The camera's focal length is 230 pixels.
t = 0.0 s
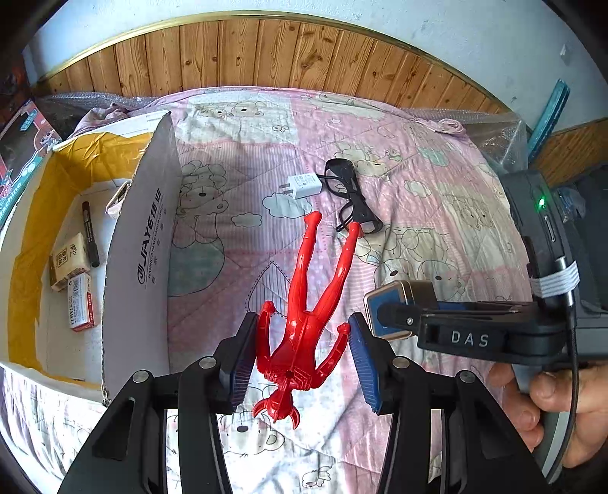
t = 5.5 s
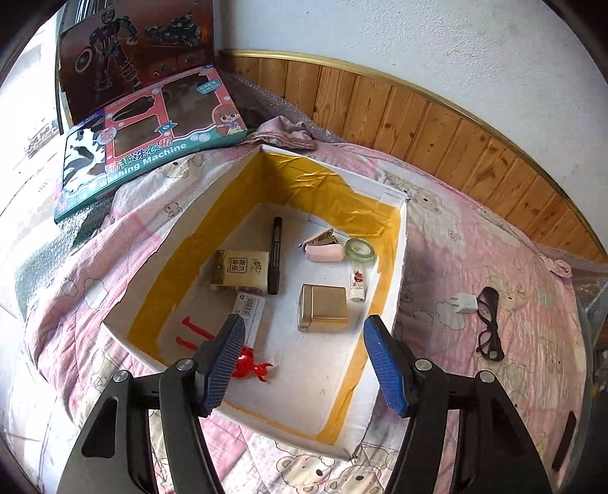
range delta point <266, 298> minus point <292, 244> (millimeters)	-55
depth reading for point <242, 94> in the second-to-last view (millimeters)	448
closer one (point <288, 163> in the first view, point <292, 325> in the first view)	point <292, 325> in the first view
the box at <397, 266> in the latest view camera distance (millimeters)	228
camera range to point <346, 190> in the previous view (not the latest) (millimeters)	358
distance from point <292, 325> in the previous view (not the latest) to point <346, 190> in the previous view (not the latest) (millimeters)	292
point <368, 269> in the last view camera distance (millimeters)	348
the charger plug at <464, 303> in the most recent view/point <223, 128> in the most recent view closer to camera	charger plug at <464, 303> in the most recent view
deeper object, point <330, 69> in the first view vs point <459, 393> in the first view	point <330, 69> in the first view
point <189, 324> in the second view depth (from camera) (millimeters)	256
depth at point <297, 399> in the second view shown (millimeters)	237
